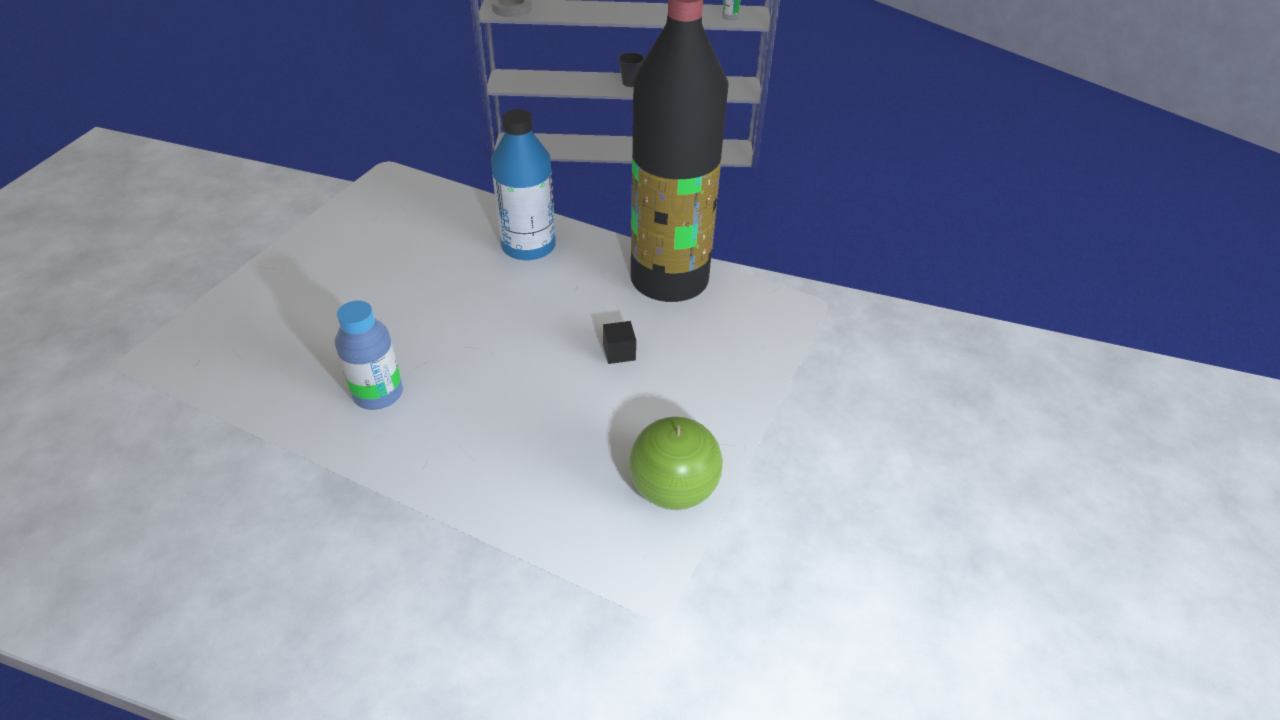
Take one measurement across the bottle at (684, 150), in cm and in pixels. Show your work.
True size ≈ 8.5 cm
Endpoints: (632, 150), (721, 151)
Size in the image = √((721 − 632)² + (151 − 150)²) = 89 px
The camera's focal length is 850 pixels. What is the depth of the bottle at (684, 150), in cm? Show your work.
Depth = focal length × true size ÷ size in the image = 850 × 8.5 ÷ 89 = 81.2 cm
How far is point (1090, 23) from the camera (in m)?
3.095
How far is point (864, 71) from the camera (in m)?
3.215
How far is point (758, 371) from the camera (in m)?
0.851
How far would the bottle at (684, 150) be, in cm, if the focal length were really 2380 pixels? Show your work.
Depth = focal length × true size ÷ size in the image = 2380 × 8.5 ÷ 89 = 227.3 cm
